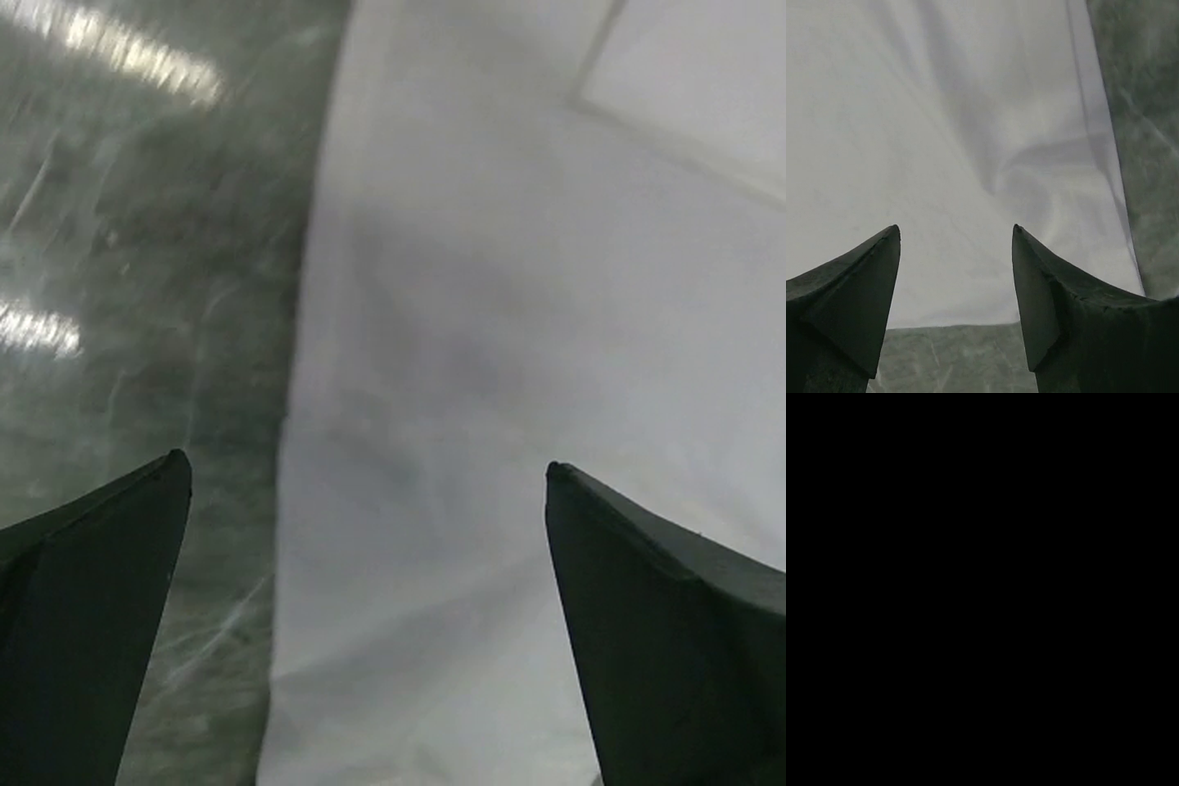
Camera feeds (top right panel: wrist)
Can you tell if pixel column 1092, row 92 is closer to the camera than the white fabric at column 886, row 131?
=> Yes
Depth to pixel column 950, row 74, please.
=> About 20.5cm
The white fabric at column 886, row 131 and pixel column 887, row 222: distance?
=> About 7.7cm
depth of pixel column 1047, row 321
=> About 8.4cm
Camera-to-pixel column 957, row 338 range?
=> About 30.1cm
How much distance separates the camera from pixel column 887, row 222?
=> About 26.4cm
